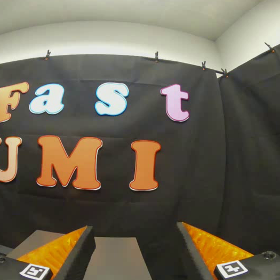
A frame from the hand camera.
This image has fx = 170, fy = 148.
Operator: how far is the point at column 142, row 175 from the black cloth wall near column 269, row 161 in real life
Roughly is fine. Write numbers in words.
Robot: eighty-four centimetres
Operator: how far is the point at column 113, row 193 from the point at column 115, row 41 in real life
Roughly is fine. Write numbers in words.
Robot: one hundred fifty-seven centimetres
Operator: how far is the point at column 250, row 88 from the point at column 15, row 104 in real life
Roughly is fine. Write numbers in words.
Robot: one hundred seventy-two centimetres
